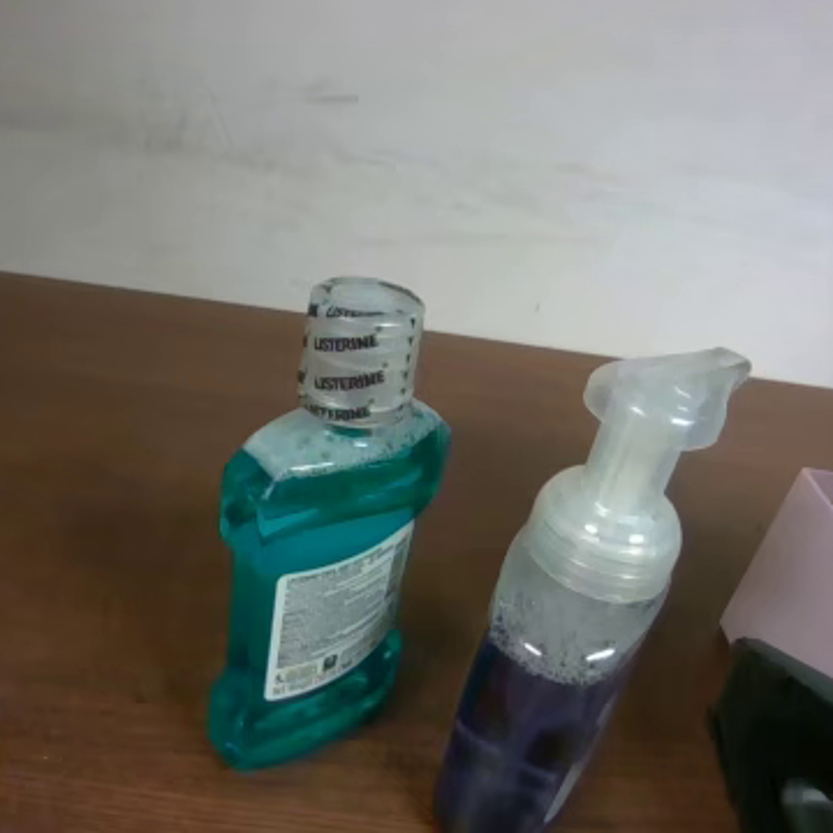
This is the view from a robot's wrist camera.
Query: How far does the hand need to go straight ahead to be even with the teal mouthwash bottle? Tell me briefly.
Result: Around 106 mm forward.
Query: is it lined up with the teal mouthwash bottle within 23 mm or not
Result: nope
